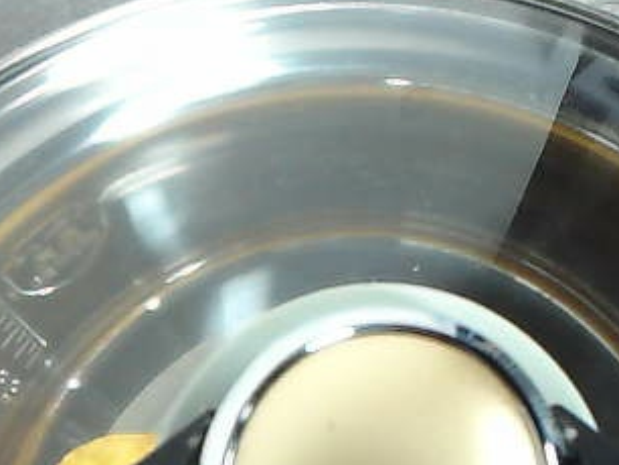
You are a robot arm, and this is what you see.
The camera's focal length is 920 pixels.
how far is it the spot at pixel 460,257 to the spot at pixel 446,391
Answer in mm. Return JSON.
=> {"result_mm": 122}
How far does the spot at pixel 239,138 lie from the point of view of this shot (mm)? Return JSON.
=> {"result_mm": 210}
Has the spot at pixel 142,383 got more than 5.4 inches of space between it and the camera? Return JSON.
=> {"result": true}
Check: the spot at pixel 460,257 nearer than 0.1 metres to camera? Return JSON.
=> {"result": false}
